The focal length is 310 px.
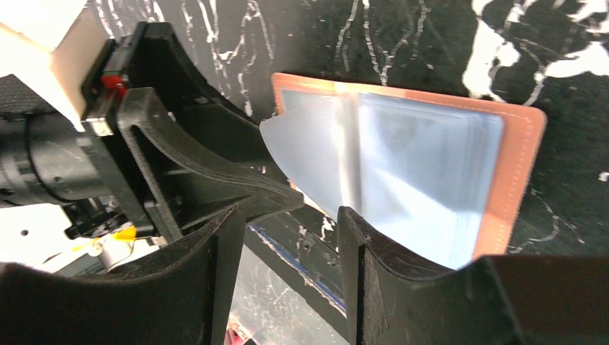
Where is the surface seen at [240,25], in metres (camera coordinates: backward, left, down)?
(-0.221, 0.046, -0.107)

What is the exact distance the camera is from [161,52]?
166mm

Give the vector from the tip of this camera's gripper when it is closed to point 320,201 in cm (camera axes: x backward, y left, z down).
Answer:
(-8.0, -1.9, 0.1)

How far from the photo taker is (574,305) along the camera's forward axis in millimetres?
31

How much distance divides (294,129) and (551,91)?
142 millimetres

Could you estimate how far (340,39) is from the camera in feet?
0.555

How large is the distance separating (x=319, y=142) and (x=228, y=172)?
0.070 metres

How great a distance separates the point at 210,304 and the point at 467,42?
0.451 feet

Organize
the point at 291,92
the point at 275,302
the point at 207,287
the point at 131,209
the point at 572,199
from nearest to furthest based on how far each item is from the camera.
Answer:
the point at 207,287, the point at 572,199, the point at 131,209, the point at 291,92, the point at 275,302

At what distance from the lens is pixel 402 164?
0.169m

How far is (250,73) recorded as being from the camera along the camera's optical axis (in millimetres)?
240

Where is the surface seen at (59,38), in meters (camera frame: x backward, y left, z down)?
(-0.113, 0.090, -0.050)

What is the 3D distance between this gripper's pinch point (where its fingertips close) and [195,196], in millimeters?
54

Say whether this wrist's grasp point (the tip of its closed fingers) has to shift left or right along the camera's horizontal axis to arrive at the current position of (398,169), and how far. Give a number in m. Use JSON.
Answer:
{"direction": "right", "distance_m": 0.059}

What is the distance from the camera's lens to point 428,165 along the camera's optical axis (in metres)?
0.157

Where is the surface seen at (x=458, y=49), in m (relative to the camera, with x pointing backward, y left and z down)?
(-0.130, -0.065, -0.053)

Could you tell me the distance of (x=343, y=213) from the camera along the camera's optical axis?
128 mm

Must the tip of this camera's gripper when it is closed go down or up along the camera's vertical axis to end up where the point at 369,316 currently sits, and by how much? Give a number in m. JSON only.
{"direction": "down", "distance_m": 0.019}

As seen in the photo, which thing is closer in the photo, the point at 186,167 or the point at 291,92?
the point at 186,167

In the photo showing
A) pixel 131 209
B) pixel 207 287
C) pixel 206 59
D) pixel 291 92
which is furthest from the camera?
pixel 206 59

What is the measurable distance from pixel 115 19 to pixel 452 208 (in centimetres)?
44.0

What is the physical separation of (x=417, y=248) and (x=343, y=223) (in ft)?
0.294

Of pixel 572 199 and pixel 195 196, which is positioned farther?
pixel 195 196

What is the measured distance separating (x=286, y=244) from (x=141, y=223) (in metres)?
0.191

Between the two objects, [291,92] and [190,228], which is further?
[291,92]

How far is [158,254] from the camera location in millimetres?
87

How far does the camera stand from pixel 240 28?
0.732 ft
